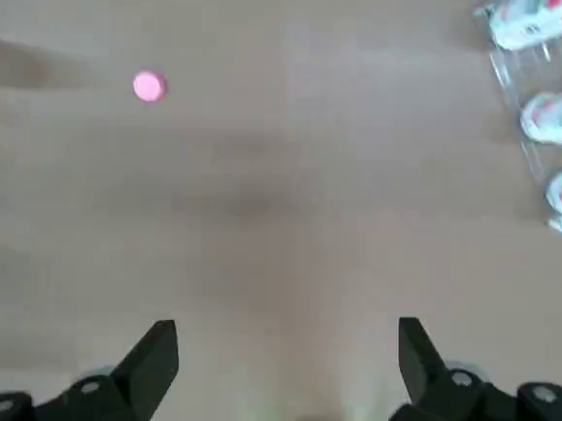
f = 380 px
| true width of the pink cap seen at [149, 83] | 0.047 metres |
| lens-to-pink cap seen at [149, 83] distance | 0.543 metres |
